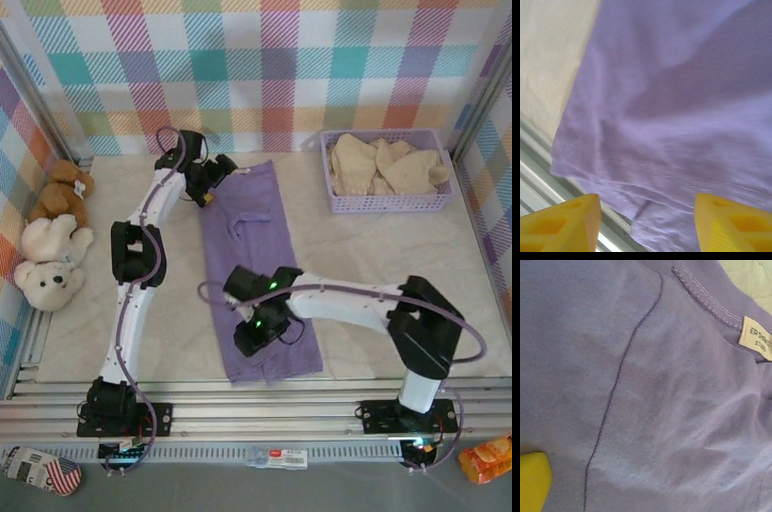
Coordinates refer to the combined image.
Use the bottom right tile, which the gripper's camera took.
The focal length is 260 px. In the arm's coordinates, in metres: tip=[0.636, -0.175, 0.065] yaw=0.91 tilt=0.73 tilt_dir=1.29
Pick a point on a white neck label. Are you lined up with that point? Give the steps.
White neck label: pixel (759, 338)
Going straight down, the gripper lands at: (641, 441)
Error right in the image ≈ 0.085 m
Error up in the image ≈ 0.038 m
Image right, in the arm's axes = (cos(yaw), sin(yaw)) = (cos(0.91), sin(0.91)) = (0.614, 0.790)
Image up, in the arm's axes = (-sin(yaw), cos(yaw)) = (-0.790, 0.614)
Move = error right · image right + error up · image up = 0.085 · (0.614, 0.790) + 0.038 · (-0.790, 0.614) = (0.022, 0.090) m
Target = tip + move = (0.636, -0.175) + (0.022, 0.090) = (0.658, -0.085) m
Length of the move = √(0.022² + 0.090²) = 0.093 m
Lined up (within 0.02 m)? 0.093 ≥ 0.02, so no
